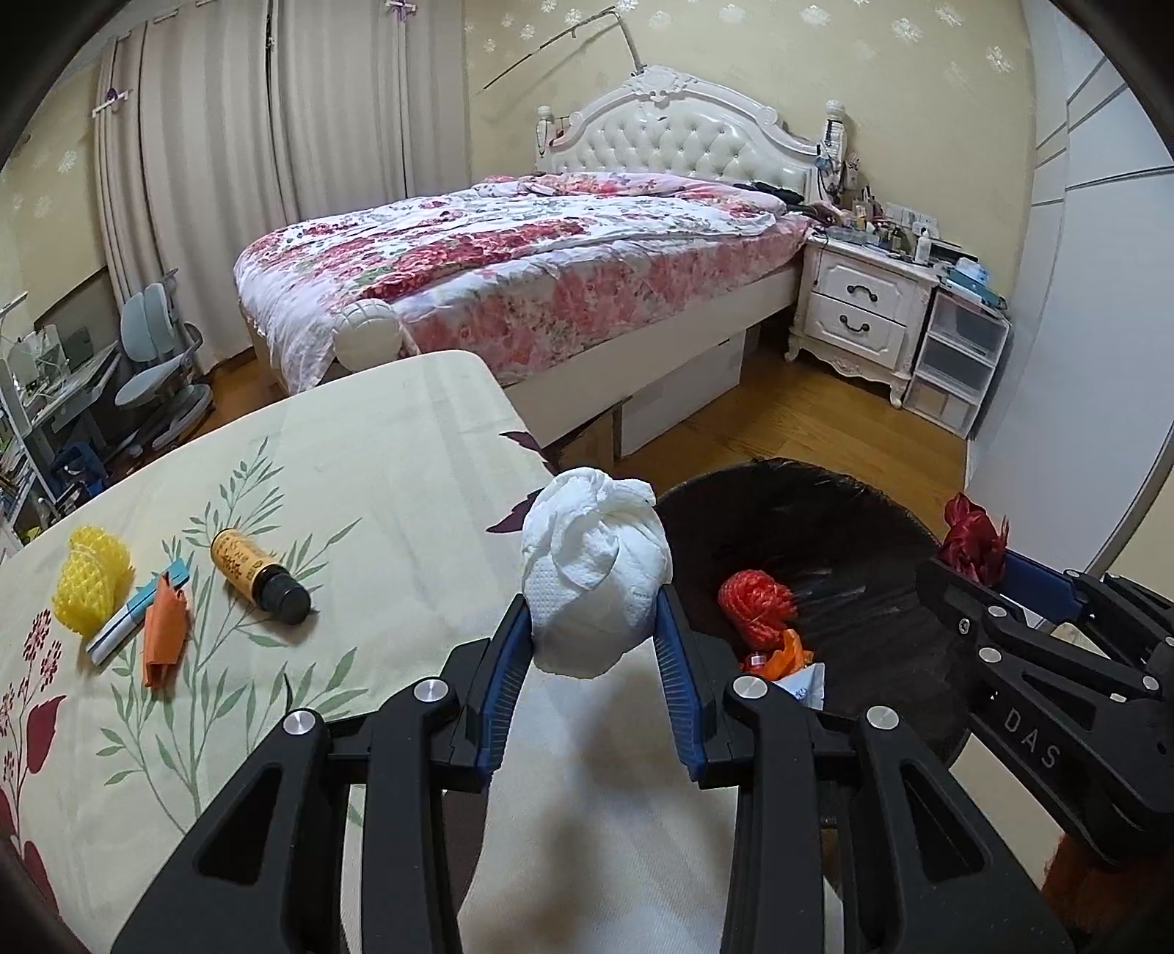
> To centre the brown bottle at <266, 584> in the photo, should the camera be panned right or left?
left
> If a point cloud filter discards everything nearer than a cutoff distance, which of the white tissue wad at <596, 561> or the brown bottle at <266, 584> could survive while the other is cut?
the brown bottle
> If the camera panned right, would the brown bottle at <266, 584>'s distance from the centre of the view grow?
yes
> If a radar at the camera scanned the scene, which of the brown bottle at <266, 584> or the white tissue wad would give the shorter echo delay?
the white tissue wad
